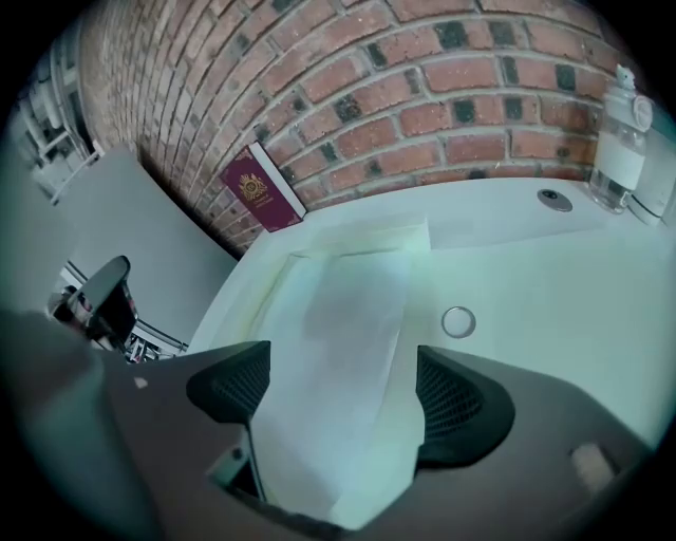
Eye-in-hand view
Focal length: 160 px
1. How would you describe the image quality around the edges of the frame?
Dark corners with fisheye distortion
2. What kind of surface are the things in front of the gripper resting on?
They are on a smooth white tabletop against a brick wall.
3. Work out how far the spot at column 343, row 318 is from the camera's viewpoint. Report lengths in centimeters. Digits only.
17.8
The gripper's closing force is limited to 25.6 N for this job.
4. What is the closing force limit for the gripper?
25.6 N
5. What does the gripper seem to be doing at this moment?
It is held open over the table, seemingly about to handle the flat, pale item between its jaws.
